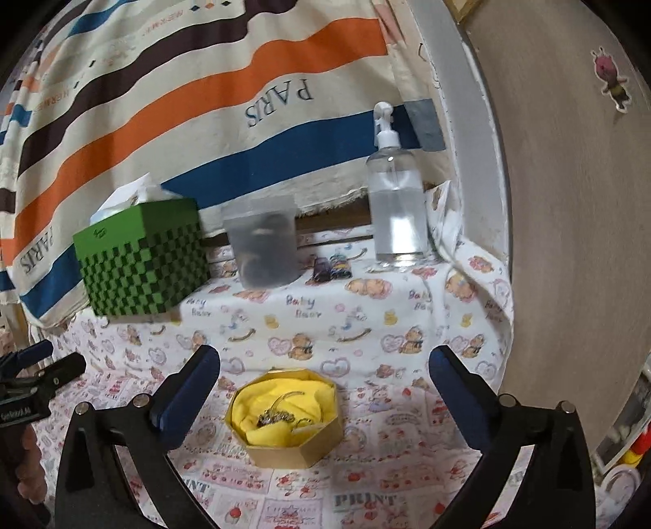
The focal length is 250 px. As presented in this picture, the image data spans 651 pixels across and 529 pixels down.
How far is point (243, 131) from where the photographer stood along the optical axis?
1.024ft

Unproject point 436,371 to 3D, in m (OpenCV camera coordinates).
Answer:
(0.049, 0.043, 0.096)

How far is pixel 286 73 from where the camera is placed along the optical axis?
0.810 ft

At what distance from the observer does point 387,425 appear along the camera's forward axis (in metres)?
0.22

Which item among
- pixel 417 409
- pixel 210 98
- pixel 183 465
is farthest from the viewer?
pixel 210 98

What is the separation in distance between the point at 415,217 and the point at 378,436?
9.97 inches

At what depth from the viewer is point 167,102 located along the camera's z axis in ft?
0.84

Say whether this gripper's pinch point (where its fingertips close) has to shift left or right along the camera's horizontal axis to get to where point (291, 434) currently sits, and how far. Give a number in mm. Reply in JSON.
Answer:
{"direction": "left", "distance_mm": 32}

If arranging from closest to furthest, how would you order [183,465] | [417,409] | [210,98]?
[183,465] < [417,409] < [210,98]

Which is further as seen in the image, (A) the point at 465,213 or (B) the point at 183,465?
(A) the point at 465,213

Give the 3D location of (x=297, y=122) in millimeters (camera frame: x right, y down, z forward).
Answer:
(-36, -192, 273)

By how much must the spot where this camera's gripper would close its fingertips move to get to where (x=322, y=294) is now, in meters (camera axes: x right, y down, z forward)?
(-0.005, -0.016, 0.135)

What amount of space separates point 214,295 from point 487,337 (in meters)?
0.35

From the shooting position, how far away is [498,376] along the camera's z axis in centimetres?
25.4

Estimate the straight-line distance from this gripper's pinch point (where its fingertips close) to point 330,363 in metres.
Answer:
0.17

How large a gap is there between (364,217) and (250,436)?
0.34 m

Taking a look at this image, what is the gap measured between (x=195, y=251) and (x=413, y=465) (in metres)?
0.38

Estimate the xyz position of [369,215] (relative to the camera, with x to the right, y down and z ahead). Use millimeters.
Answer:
(71, -95, 394)

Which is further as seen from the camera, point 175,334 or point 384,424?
point 175,334

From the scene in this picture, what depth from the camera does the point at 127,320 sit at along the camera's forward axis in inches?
11.10

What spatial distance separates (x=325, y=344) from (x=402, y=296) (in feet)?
0.34

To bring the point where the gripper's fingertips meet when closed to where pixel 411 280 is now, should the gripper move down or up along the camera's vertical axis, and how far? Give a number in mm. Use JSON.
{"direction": "up", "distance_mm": 29}

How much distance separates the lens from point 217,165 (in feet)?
1.03

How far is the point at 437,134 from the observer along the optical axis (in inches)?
9.16

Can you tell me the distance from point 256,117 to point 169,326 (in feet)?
1.03

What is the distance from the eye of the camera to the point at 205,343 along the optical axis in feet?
0.93

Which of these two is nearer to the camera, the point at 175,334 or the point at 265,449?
the point at 265,449
